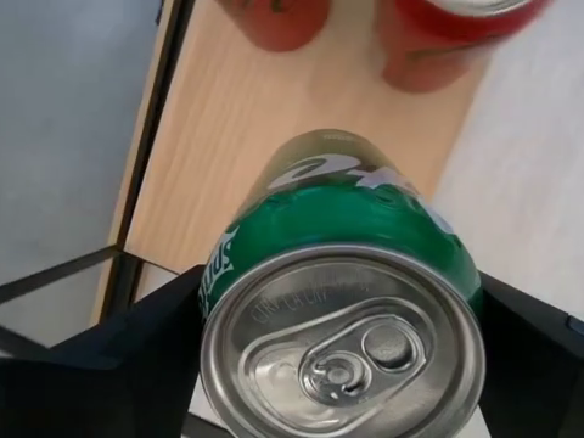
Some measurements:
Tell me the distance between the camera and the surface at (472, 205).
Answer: roughly 30.3 cm
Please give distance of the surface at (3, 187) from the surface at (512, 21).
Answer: roughly 144.6 cm
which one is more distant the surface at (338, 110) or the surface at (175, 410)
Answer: the surface at (338, 110)
